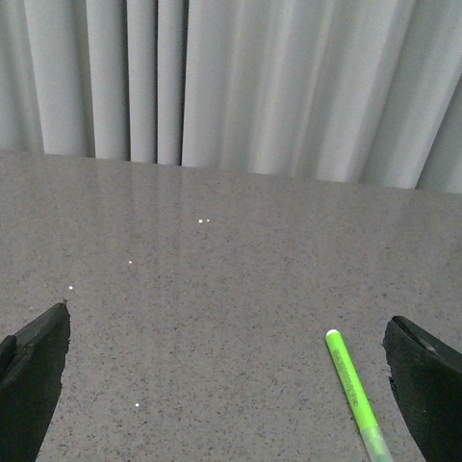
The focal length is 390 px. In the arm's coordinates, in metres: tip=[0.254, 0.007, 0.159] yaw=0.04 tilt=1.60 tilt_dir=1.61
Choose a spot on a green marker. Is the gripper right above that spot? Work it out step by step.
Green marker: pixel (374, 447)
Going straight down, the gripper lands: below the image
Offset right in the image: about 0.136 m
Offset up in the image: about 0.096 m
Image right, in the arm's axes = (cos(yaw), sin(yaw)) = (cos(0.04), sin(0.04)) = (0.999, 0.040)
Image up, in the arm's axes = (-sin(yaw), cos(yaw)) = (-0.040, 0.999)
Move = offset right * image right + offset up * image up = 0.136 * (0.999, 0.040) + 0.096 * (-0.040, 0.999) = (0.132, 0.101) m
Goal = tip + move = (0.254, 0.007) + (0.132, 0.101) = (0.386, 0.108) m
Length of the move = sqrt(0.132^2 + 0.101^2) = 0.166 m
Lined up (within 0.02 m)? 0.166 >= 0.02, so no
